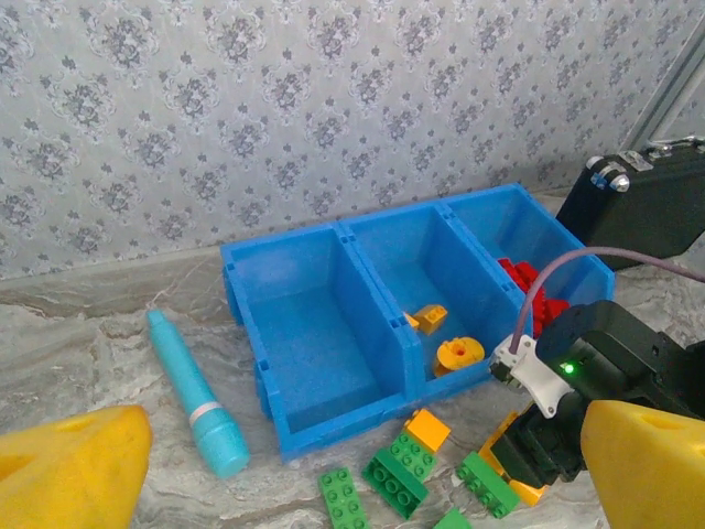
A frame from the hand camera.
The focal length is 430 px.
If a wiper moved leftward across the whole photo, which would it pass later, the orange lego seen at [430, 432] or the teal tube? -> the teal tube
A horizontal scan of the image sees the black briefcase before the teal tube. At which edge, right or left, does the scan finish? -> left
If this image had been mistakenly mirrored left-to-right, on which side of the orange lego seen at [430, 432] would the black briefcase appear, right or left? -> left
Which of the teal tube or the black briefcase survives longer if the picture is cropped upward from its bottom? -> the black briefcase
